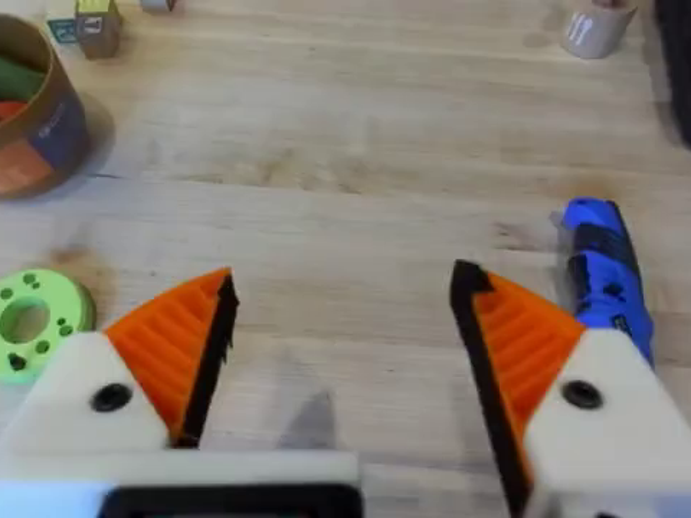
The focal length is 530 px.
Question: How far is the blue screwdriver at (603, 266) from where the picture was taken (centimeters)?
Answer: Approximately 42.2 centimeters.

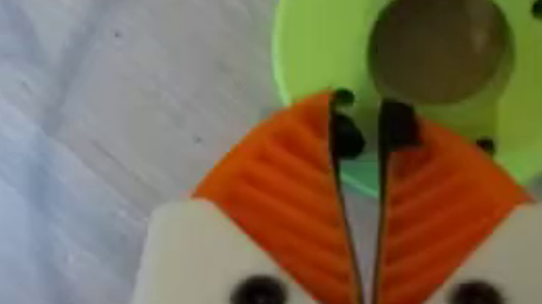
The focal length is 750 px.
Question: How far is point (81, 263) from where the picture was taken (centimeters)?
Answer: Approximately 25.4 centimeters.

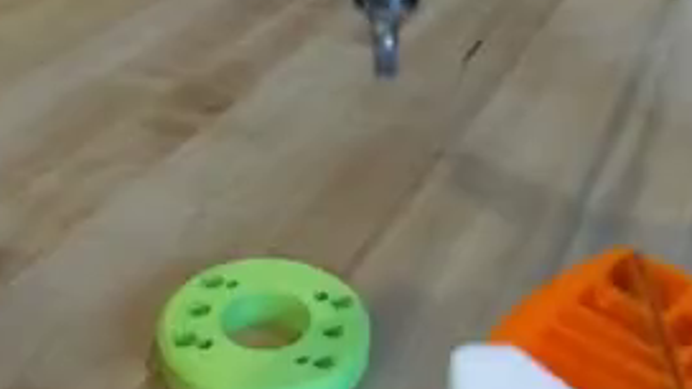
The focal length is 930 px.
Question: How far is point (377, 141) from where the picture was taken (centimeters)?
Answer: Approximately 55.6 centimeters.

